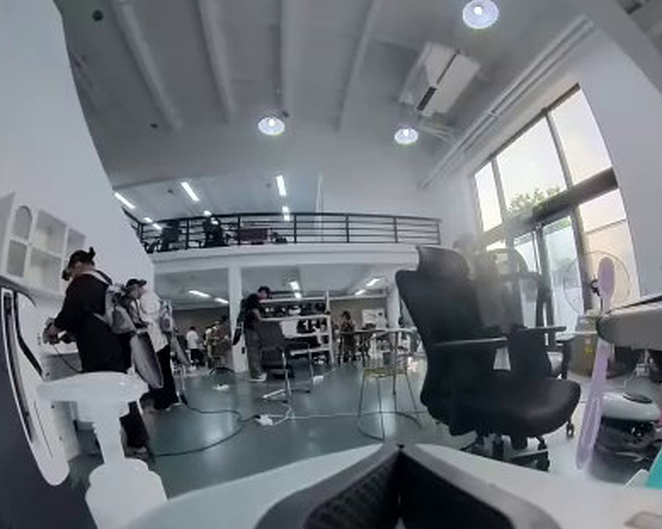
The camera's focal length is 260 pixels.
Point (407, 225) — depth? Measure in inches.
Its depth is about 250.6 in.
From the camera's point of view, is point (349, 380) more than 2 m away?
yes
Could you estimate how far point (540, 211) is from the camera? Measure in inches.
It's roughly 144.1 in from the lens.
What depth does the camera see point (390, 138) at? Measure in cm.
That's 633.5 cm.
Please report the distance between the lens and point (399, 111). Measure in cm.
That's 555.5 cm.
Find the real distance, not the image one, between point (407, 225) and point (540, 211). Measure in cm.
The distance is about 319.3 cm.
